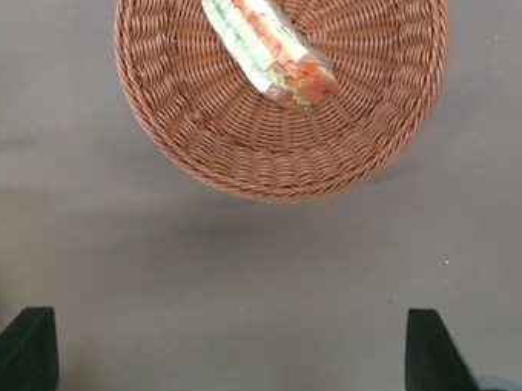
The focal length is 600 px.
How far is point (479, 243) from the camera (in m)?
0.622
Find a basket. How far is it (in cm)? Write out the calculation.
Pixel: (376, 82)
Edge pixels: (115, 33), (447, 33)
Size in the image = 447 - 115 = 332 px
Physical size ~ 29.1 cm
Distance from the camera = focal length * physical size / size in the image = 600 * 29.1 / 332 = 52.6 cm
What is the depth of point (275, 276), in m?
0.634
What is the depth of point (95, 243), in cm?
62.9
